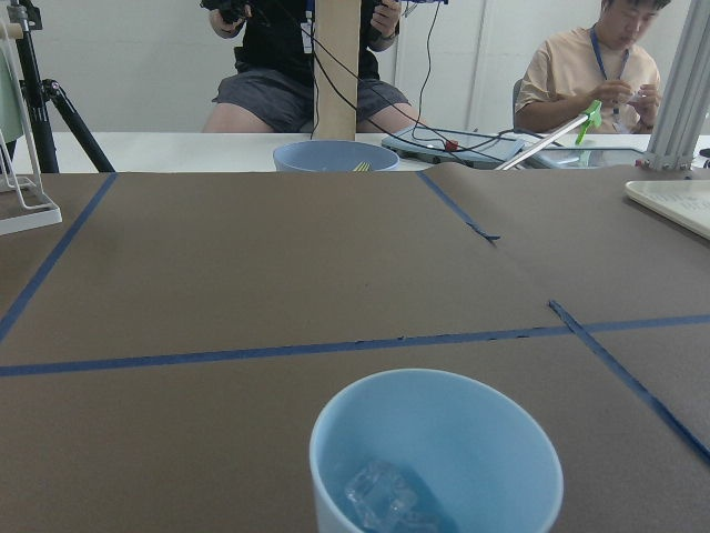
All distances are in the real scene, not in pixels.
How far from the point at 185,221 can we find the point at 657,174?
664mm

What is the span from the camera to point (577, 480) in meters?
0.258

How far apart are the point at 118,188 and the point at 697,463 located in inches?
23.68

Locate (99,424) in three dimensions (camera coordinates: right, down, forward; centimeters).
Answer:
(-13.7, 8.3, 27.6)

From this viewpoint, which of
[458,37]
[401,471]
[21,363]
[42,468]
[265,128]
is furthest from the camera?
[458,37]

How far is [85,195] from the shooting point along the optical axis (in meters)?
0.578

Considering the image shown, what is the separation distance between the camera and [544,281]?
448 millimetres

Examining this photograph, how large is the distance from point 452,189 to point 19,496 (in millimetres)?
549

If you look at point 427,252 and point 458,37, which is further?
point 458,37

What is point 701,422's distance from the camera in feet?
0.983

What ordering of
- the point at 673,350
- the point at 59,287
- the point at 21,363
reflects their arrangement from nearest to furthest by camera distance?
the point at 21,363
the point at 673,350
the point at 59,287

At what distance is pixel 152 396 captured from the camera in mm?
297

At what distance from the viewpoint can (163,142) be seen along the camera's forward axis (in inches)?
47.40

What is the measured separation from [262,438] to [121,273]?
225 mm

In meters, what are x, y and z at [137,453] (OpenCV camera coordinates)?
(-0.111, 0.093, 0.261)

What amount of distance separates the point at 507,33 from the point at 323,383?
2.658 metres

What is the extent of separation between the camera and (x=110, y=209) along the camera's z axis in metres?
0.548

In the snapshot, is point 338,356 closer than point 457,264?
Yes

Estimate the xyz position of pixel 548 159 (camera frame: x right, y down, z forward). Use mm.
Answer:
(416, -237, 1112)

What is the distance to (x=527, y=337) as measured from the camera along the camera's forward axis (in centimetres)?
37.0

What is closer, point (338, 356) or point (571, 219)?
point (338, 356)

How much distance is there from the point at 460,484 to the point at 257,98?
1.377 meters

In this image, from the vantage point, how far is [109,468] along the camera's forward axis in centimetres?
25.1
